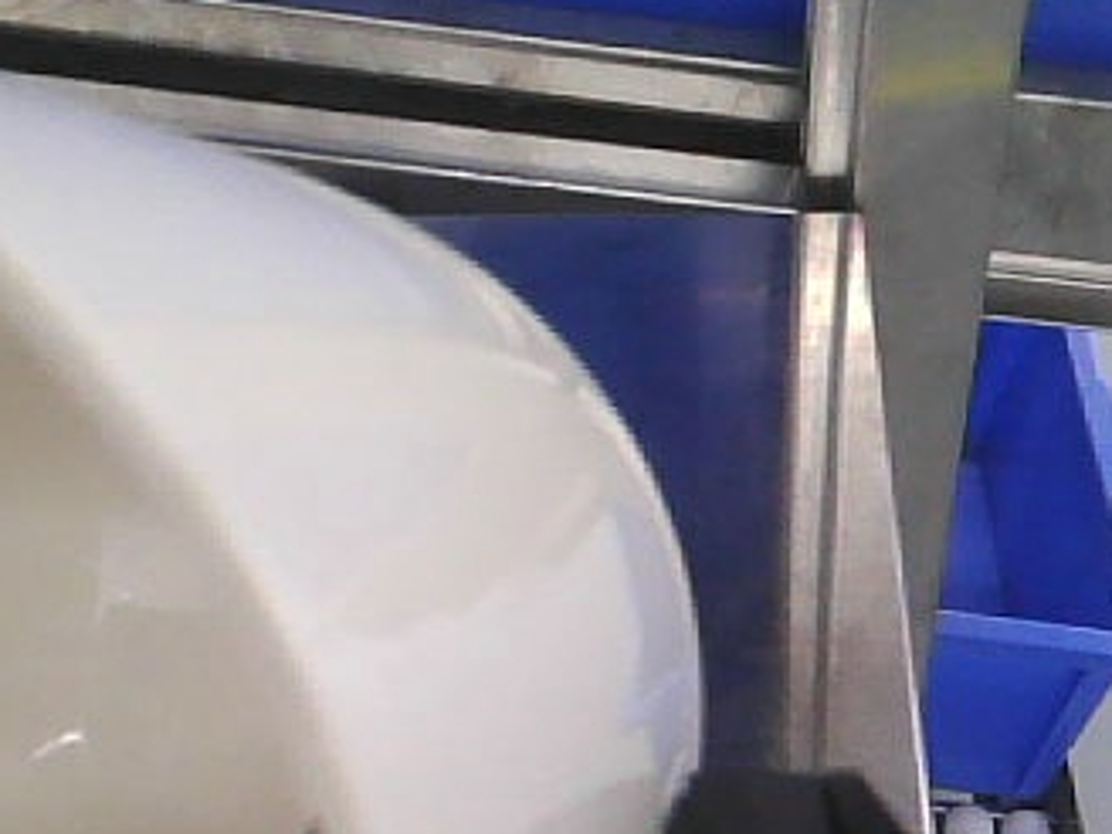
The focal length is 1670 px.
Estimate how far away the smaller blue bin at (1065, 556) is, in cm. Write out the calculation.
Real size ≈ 28.5 cm
Endpoints: (1029, 797), (1095, 361)
Size in pixels = √((1095 - 1029)² + (797 - 361)²) = 441 px
Depth = focal length · real size / size in pixels = 1670 · 28.5 / 441 = 107.9 cm
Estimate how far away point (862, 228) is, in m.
0.53
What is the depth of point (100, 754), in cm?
16.2
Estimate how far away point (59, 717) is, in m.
0.16
